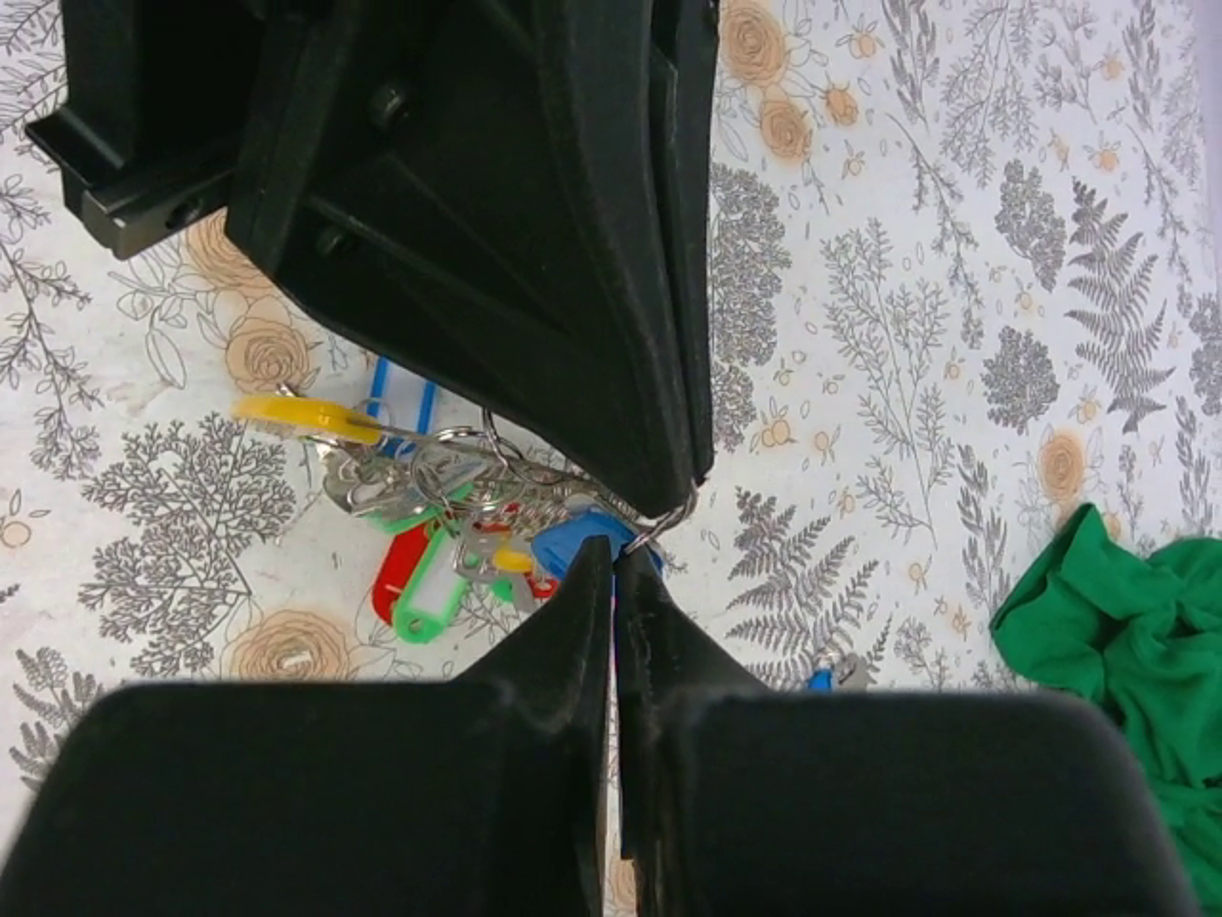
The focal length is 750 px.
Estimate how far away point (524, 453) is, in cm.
28.7
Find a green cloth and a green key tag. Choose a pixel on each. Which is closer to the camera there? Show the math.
Green cloth: pixel (1104, 625), depth ≈ 42.2 cm
Green key tag: pixel (430, 600), depth ≈ 26.5 cm
Compare the depths: 26.5 < 42.2
Answer: green key tag
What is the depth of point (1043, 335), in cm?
42.1
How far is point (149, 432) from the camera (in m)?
0.237
